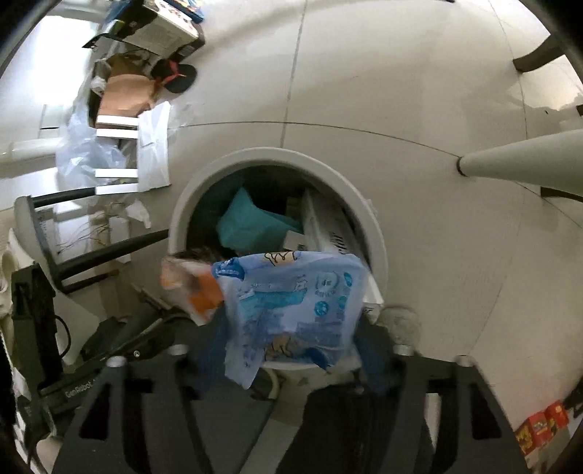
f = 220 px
Point column 402, row 325 is it farther from camera than the blue plastic wrapper @ column 292, row 306? (yes/no) -> yes
Ranking point column 281, row 422 and point column 215, row 80 by distance from the camera, which comes out farther? Tell me briefly. -> Point column 281, row 422 is more distant.
depth check: point column 413, row 104 vs point column 278, row 379, which is farther
Tell me briefly. -> It would be point column 278, row 379.
What's the z-distance of point column 441, row 103 from the camera? Tell me briefly. -> I'd say 0.286 metres.
